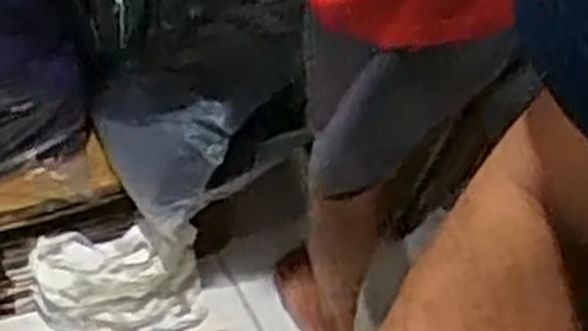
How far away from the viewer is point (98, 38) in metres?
1.329

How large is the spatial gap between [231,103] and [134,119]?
0.474 ft

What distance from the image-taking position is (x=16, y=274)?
59.06 inches

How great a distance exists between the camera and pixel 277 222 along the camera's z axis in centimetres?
183.6

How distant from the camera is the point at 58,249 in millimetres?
1471

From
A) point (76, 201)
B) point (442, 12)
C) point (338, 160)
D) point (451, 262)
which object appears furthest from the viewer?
point (76, 201)

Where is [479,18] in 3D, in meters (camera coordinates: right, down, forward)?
(0.166, -0.133, 0.888)

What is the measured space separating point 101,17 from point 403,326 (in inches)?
38.65

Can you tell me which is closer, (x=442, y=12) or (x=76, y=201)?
(x=442, y=12)

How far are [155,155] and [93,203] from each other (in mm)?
171

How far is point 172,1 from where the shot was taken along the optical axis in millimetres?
1321

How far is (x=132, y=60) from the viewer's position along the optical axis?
1.373 m

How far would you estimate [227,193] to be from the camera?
59.22 inches

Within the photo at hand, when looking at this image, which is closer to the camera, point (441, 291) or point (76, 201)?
point (441, 291)

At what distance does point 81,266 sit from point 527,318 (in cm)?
114.4

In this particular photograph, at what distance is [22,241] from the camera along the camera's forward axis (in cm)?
144.9

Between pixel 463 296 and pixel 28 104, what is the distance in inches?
41.10

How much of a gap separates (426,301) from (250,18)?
1016 mm

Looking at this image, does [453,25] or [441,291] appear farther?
[453,25]

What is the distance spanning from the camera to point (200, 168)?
1.407 meters

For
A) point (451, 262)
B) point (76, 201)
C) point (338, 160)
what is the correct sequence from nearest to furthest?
point (451, 262) → point (338, 160) → point (76, 201)

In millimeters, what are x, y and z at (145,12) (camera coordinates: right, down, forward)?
(-205, -211, 1325)

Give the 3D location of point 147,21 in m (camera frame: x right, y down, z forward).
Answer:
(-0.202, -0.199, 1.330)
